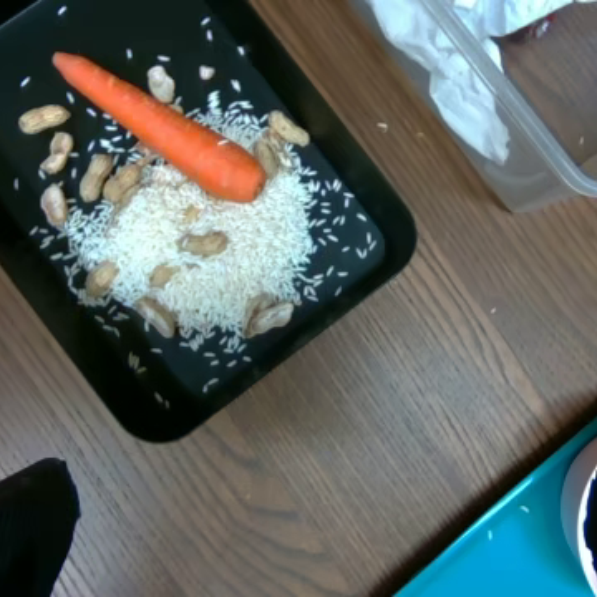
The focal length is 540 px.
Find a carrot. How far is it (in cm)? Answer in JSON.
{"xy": [216, 163], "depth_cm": 28.7}
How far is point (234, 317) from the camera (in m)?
0.31
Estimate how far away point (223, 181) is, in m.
0.29
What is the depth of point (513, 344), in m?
0.33
